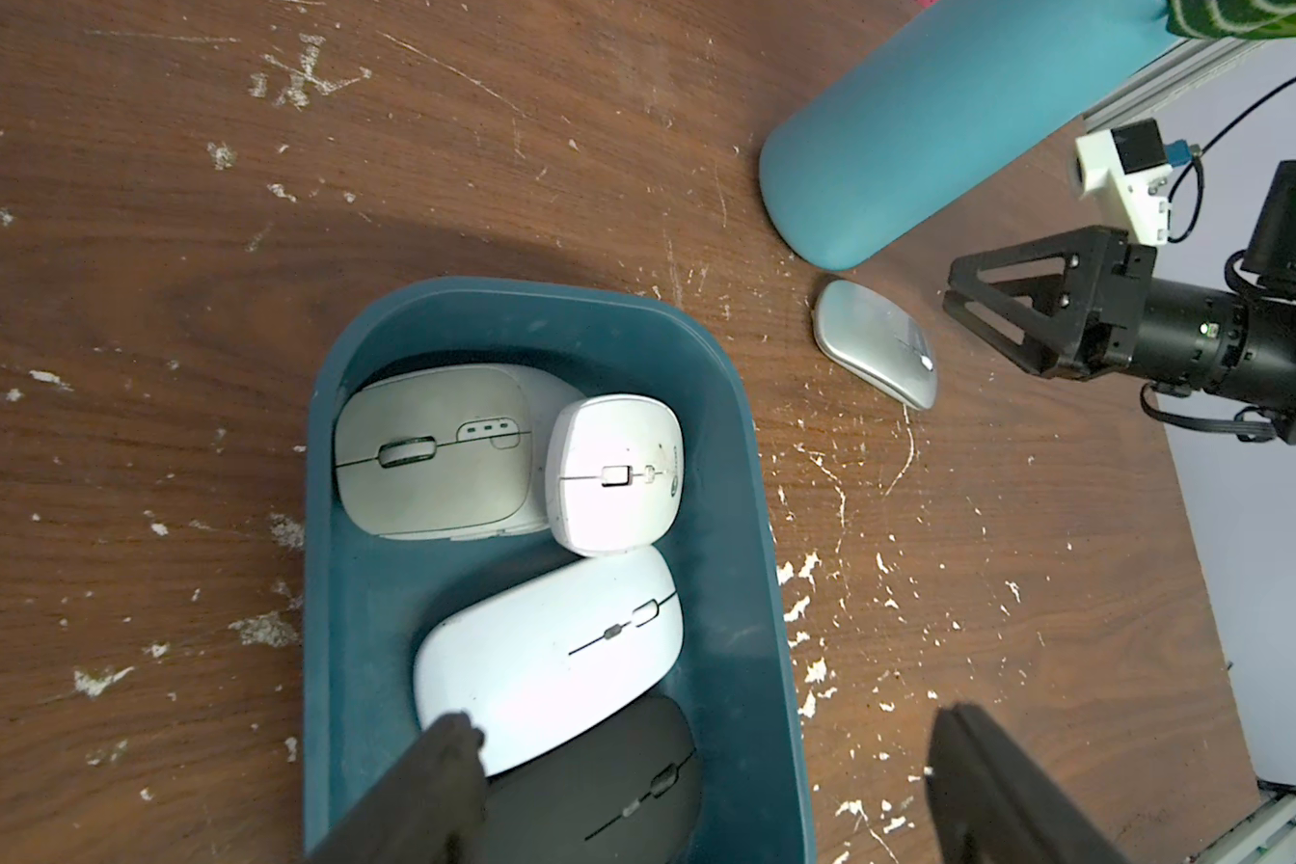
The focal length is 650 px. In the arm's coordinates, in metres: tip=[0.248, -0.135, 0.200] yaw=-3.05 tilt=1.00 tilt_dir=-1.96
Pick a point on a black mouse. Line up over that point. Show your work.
Black mouse: pixel (588, 819)
Where the gripper would land: (401, 687)
Error right in the picture: about 0.065 m
Error up in the picture: about -0.041 m
Picture right, in the arm's axes = (cos(yaw), sin(yaw)) = (cos(-3.05), sin(-3.05)) = (-0.996, -0.091)
Picture up, in the arm's axes = (-sin(yaw), cos(yaw)) = (0.091, -0.996)
Move = error right * picture right + error up * picture up = 0.065 * (-0.996, -0.091) + (-0.041) * (0.091, -0.996) = (-0.068, 0.035) m
New position = tip + move = (0.248, -0.135) + (-0.068, 0.035) = (0.180, -0.100) m
Length of the move = sqrt((-0.068)^2 + 0.035^2) = 0.076 m
Already lined up (within 0.02 m)? 0.076 >= 0.02, so no
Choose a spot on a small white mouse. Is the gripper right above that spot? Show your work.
Small white mouse: pixel (544, 658)
Where the gripper would land: (401, 687)
Error right in the picture: about 0.041 m
Error up in the picture: about 0.009 m
Picture right, in the arm's axes = (cos(yaw), sin(yaw)) = (cos(-3.05), sin(-3.05)) = (-0.996, -0.091)
Picture up, in the arm's axes = (-sin(yaw), cos(yaw)) = (0.091, -0.996)
Move = error right * picture right + error up * picture up = 0.041 * (-0.996, -0.091) + 0.009 * (0.091, -0.996) = (-0.040, -0.013) m
New position = tip + move = (0.248, -0.135) + (-0.040, -0.013) = (0.208, -0.148) m
Length of the move = sqrt((-0.040)^2 + (-0.013)^2) = 0.042 m
Lined up (within 0.02 m)? 0.042 >= 0.02, so no
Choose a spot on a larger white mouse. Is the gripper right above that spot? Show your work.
Larger white mouse: pixel (441, 437)
Where the gripper would land: (401, 687)
Error right in the picture: about -0.007 m, after correcting for the viewing angle (in raw pixels, the point is right of the landing spot)
Error up in the picture: about 0.078 m
Picture right, in the arm's axes = (cos(yaw), sin(yaw)) = (cos(-3.05), sin(-3.05)) = (-0.996, -0.091)
Picture up, in the arm's axes = (-sin(yaw), cos(yaw)) = (0.091, -0.996)
Move = error right * picture right + error up * picture up = -0.007 * (-0.996, -0.091) + 0.078 * (0.091, -0.996) = (0.014, -0.077) m
New position = tip + move = (0.248, -0.135) + (0.014, -0.077) = (0.262, -0.212) m
Length of the move = sqrt(0.014^2 + (-0.077)^2) = 0.078 m
Lined up (within 0.02 m)? 0.078 >= 0.02, so no
